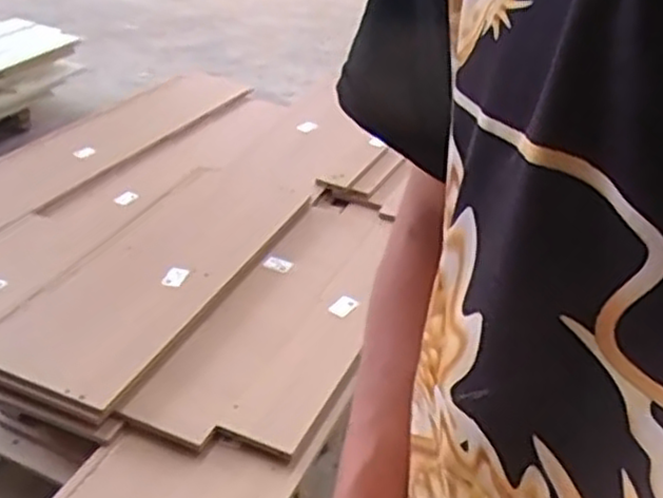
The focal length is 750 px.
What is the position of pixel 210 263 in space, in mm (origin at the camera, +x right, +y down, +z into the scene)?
(-260, 31, 1610)

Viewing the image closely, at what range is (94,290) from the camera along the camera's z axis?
4.959 ft

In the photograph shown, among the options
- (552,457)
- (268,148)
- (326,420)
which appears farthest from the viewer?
(268,148)

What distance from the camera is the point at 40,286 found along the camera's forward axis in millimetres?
1525

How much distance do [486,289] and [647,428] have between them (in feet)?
0.228

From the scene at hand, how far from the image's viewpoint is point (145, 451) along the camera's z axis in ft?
4.130

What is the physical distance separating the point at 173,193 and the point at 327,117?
502mm

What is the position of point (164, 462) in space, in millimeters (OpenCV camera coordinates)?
(-276, 354, 1245)

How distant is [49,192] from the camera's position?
1.978 meters

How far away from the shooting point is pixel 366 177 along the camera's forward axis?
6.290 ft

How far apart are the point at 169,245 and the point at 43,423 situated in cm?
45.9

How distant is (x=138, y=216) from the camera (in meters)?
1.741

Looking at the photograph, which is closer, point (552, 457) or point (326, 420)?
point (552, 457)

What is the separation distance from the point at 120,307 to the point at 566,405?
1.314 metres

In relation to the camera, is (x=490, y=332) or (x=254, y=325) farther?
(x=254, y=325)

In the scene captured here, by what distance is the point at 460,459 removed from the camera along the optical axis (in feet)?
0.949

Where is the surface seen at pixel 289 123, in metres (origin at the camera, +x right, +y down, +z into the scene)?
(-0.117, -0.348, 2.084)

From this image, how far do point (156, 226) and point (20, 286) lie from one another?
31.0cm

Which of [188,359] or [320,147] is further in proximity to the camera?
[320,147]

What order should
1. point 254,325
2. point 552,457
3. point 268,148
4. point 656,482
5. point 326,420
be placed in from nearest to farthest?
point 656,482 < point 552,457 < point 326,420 < point 254,325 < point 268,148

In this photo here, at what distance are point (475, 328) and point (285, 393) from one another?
111.0cm

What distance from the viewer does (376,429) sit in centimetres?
44.6

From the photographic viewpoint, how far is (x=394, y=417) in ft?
1.463
